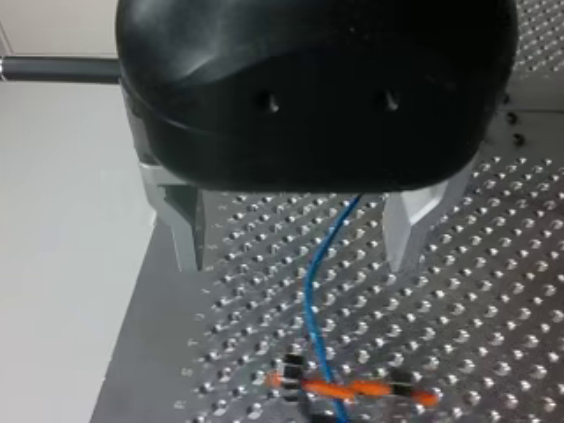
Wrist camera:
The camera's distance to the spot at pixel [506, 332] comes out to 33.2 cm.
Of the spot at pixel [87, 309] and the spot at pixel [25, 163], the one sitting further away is the spot at pixel [25, 163].
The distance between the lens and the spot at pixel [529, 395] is 30.2 cm.
